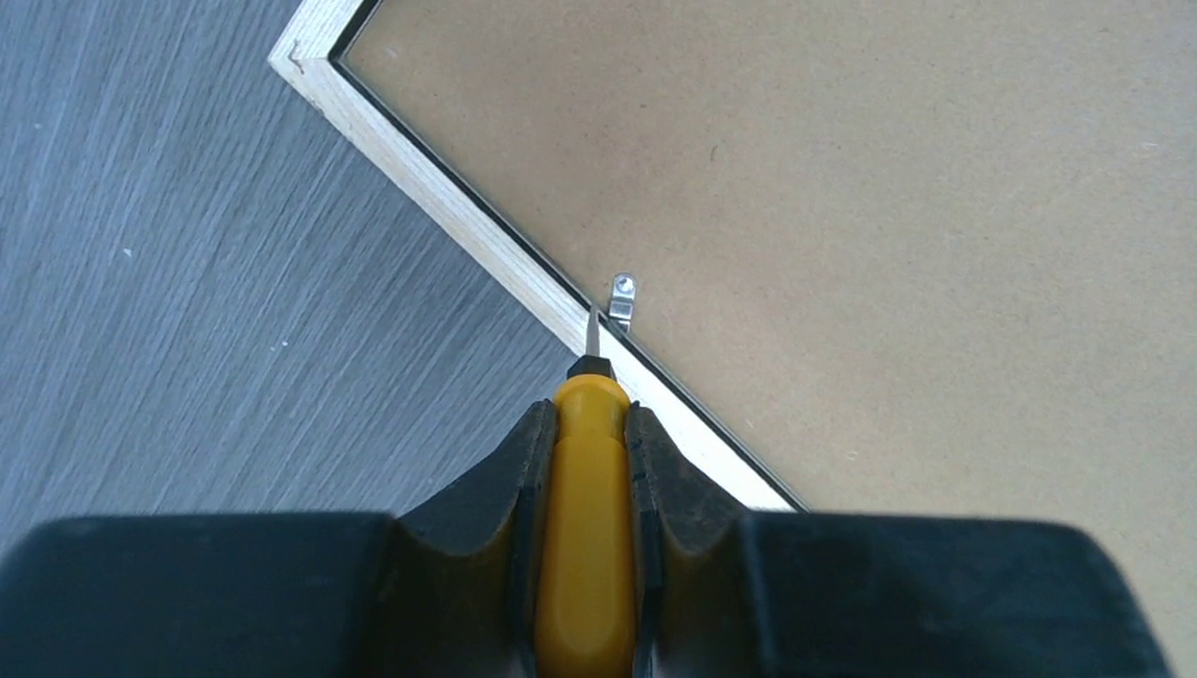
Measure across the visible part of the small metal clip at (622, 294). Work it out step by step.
Physical size ~ 1.9 cm
Endpoints: (617, 325), (627, 274)
Size in the image = sqrt((627 - 617)**2 + (325 - 274)**2) = 52 px
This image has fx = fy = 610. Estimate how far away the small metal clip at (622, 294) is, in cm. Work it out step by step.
Depth = focal length * physical size / size in the image = 610 * 1.9 / 52 = 22.3 cm
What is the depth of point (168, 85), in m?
0.220
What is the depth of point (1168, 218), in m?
0.184
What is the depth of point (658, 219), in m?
0.207
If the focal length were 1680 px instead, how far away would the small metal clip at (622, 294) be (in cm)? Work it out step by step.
Depth = focal length * physical size / size in the image = 1680 * 1.9 / 52 = 61.4 cm
